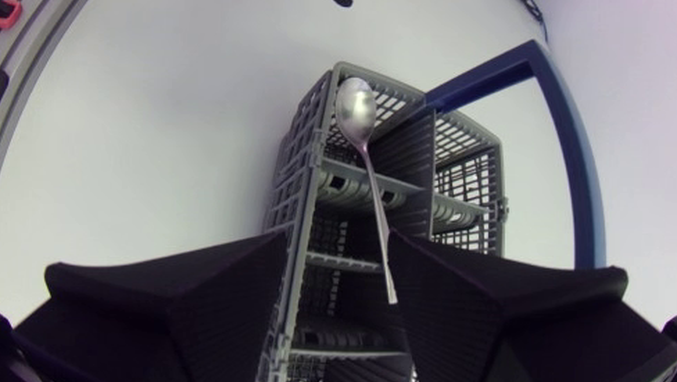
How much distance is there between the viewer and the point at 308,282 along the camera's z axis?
0.246 m

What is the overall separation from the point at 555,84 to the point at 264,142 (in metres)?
0.226

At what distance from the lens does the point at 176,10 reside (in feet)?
0.818

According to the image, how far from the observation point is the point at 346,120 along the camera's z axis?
0.173 metres

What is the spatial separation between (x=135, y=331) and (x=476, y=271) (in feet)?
0.229

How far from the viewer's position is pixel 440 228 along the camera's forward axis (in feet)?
0.759

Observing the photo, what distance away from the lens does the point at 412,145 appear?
0.211 m

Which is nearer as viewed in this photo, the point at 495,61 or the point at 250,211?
the point at 495,61

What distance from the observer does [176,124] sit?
23.6cm

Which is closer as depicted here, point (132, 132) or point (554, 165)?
point (132, 132)

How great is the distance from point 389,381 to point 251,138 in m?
0.216

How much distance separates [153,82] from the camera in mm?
231

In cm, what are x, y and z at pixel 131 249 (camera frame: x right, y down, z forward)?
(-15.9, 4.9, 20.3)

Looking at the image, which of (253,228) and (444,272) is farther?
(253,228)

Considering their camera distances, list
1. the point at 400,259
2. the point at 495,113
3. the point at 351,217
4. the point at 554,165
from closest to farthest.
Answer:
the point at 400,259, the point at 351,217, the point at 495,113, the point at 554,165

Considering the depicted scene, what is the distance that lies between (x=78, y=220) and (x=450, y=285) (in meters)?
0.258

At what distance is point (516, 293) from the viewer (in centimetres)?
4.8

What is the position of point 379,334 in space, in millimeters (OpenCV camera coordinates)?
(25, 91, 184)

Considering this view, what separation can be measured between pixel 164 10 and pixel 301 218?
0.864 feet

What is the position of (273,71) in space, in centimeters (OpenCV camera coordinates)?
(-6.3, -11.4, 28.5)

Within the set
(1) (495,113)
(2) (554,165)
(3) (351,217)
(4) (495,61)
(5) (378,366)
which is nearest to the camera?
(4) (495,61)

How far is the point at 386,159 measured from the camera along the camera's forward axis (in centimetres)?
23.7

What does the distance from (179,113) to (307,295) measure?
7.25 inches
